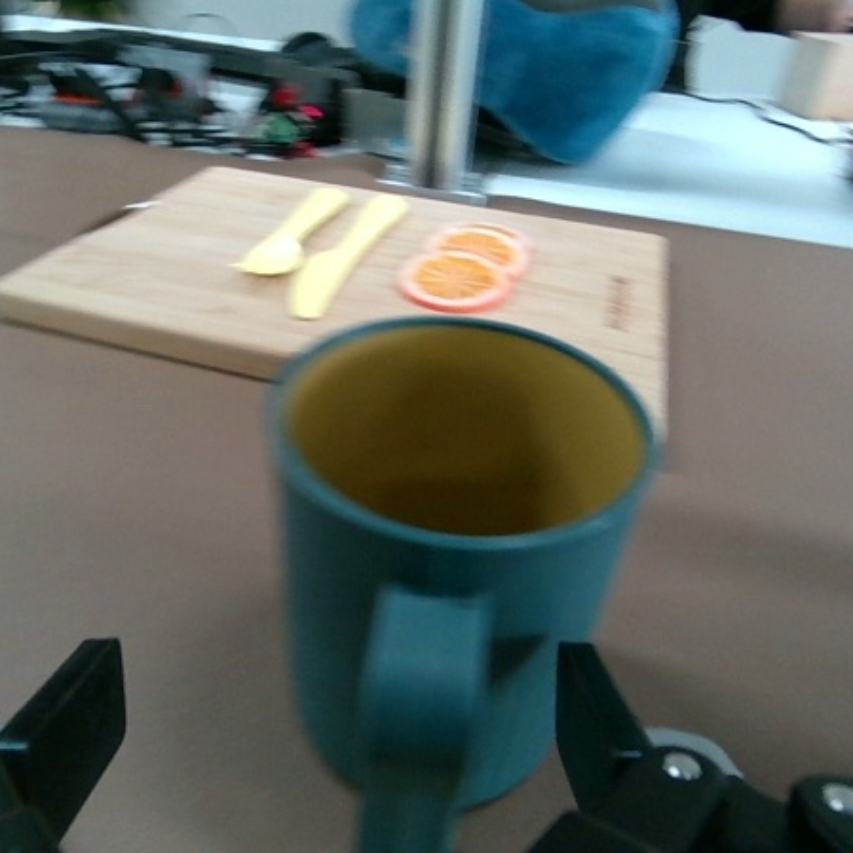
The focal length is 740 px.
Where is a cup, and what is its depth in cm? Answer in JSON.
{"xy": [462, 458], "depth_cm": 20.0}
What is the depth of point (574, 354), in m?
0.177
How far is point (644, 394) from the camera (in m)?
0.321
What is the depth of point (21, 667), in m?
0.207
